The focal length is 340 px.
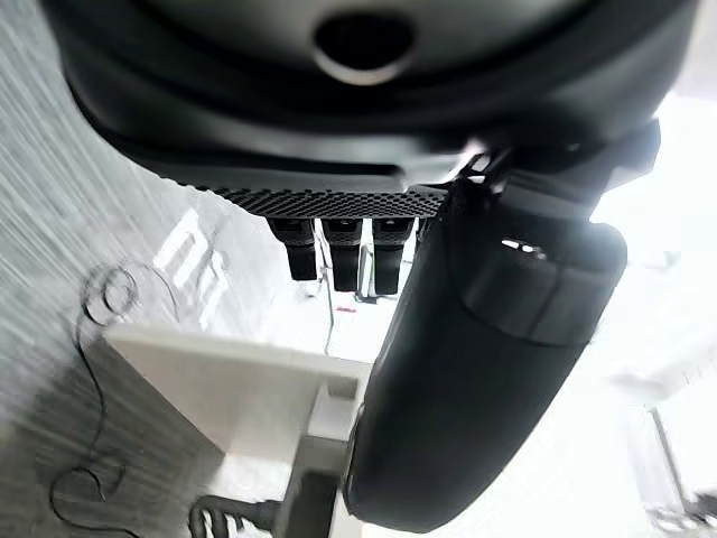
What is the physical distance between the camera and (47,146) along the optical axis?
670 mm

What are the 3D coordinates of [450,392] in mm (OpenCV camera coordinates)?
(15, 21, 65)

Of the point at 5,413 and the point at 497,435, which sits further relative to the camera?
the point at 5,413

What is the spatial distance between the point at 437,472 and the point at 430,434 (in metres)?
0.017

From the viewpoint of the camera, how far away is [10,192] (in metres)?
0.613

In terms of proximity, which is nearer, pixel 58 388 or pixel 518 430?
pixel 518 430

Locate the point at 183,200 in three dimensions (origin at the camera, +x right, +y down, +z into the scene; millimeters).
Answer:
(-624, -268, 1107)

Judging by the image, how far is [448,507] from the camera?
84 mm

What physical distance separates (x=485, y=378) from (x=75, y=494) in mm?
1173

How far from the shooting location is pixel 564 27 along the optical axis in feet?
0.142

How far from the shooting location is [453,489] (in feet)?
0.258

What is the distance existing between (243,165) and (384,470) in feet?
0.248

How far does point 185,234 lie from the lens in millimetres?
1130

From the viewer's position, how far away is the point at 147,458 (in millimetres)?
1062

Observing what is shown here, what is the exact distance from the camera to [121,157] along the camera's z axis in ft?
2.794

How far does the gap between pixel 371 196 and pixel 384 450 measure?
0.064 metres

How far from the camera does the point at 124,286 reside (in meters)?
0.903

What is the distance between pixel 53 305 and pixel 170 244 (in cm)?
38.8

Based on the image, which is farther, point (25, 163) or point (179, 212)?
point (179, 212)

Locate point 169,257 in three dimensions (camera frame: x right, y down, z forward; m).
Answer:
(-0.644, -0.079, 1.067)

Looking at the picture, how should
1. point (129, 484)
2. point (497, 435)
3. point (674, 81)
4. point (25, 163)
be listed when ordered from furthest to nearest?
1. point (129, 484)
2. point (25, 163)
3. point (497, 435)
4. point (674, 81)

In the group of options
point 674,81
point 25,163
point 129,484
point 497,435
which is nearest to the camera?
point 674,81
